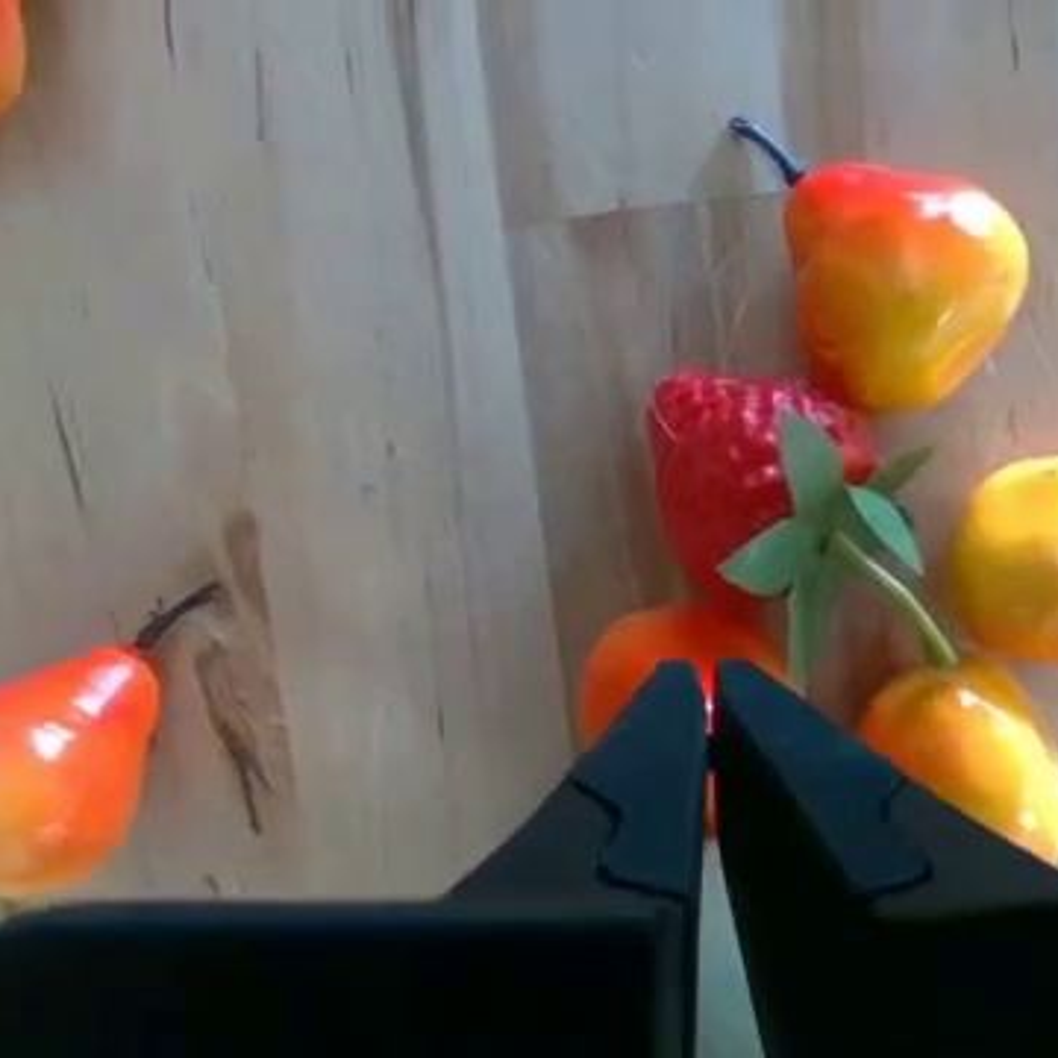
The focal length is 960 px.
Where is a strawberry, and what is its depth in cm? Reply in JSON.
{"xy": [721, 495], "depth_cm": 12.5}
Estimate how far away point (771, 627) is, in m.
0.136
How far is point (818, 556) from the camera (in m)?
0.125
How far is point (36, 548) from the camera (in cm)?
14.6
